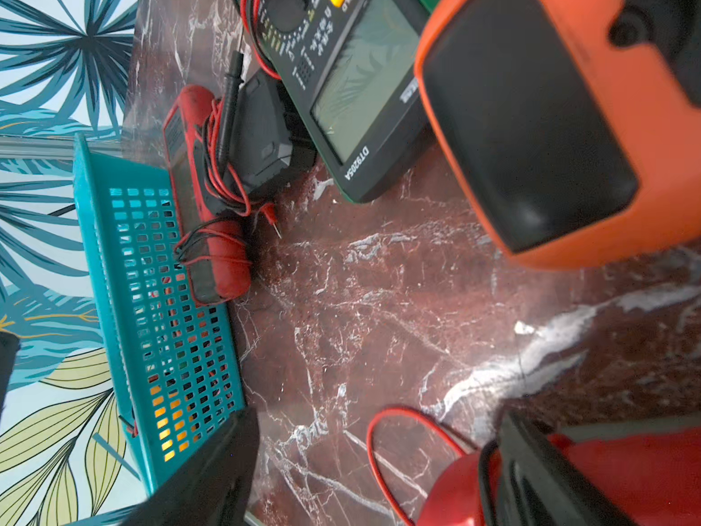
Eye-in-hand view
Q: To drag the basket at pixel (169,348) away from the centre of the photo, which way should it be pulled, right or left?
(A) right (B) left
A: (B)
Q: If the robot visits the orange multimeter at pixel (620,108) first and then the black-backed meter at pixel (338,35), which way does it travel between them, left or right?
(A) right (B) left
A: (B)
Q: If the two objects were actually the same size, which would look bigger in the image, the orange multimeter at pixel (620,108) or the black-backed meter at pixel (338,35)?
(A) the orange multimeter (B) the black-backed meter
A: (A)
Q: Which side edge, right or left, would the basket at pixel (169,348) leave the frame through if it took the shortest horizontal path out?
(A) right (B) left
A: (B)
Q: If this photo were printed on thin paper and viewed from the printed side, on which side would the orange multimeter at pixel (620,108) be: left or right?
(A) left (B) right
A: (B)
